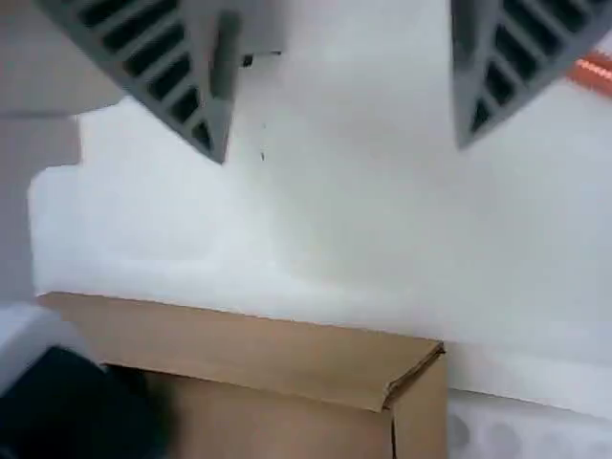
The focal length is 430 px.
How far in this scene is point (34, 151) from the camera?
7.94 inches

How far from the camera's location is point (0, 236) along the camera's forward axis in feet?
0.65

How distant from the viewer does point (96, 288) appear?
202 millimetres

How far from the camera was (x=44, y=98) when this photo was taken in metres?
0.20

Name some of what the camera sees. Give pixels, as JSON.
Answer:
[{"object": "box wall", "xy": [269, 349]}]

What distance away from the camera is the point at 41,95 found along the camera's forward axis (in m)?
0.20
